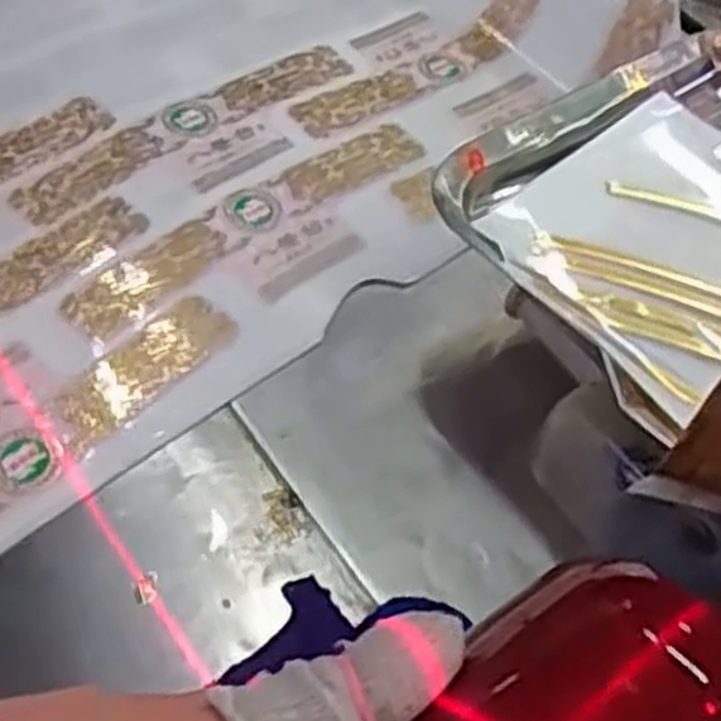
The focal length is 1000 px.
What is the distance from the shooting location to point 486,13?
20.94 inches

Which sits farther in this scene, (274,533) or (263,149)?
(263,149)

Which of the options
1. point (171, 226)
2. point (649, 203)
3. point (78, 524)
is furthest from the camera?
point (171, 226)

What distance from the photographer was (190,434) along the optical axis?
36.5 cm

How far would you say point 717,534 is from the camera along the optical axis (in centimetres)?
25.0

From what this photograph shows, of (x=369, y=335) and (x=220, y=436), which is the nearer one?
(x=220, y=436)

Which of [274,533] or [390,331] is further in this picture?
[390,331]

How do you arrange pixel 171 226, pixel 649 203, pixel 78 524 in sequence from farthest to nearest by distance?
pixel 171 226, pixel 649 203, pixel 78 524

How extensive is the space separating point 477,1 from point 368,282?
0.207 m

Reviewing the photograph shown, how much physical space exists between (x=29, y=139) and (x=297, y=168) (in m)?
0.122

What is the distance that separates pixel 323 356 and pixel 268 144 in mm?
120

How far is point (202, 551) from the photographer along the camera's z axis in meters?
0.339

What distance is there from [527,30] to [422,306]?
19.5 centimetres

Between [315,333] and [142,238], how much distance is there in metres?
0.084

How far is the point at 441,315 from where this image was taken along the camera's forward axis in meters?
0.417

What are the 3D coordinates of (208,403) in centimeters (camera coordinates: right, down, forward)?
(-5.7, 1.5, 37.3)

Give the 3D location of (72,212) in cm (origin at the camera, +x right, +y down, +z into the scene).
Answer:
(-12.3, -6.3, 41.4)

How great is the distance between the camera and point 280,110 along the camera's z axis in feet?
1.549

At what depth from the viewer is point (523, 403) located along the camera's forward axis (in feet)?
1.325

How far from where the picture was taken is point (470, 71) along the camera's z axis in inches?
20.18

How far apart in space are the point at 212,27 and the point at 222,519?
0.290 metres

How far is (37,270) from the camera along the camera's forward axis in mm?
394

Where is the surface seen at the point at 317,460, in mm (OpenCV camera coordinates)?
(-16, 36, 371)
